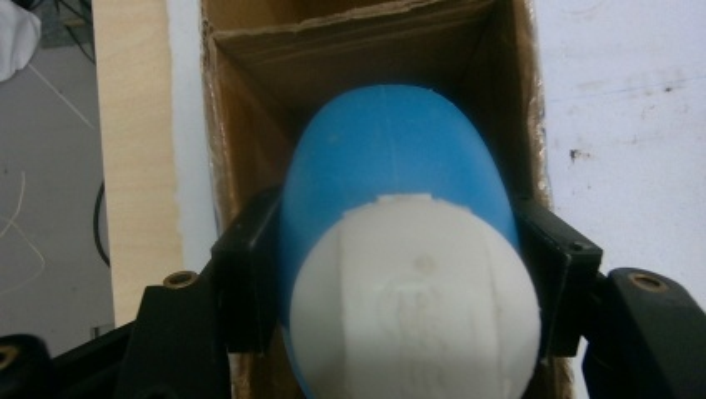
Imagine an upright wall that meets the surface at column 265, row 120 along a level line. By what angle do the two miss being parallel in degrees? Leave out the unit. 1
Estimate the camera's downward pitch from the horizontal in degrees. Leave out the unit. 79
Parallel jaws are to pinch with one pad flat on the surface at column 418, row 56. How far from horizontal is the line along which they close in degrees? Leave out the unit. 3
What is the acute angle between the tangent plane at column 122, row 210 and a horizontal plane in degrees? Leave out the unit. 0
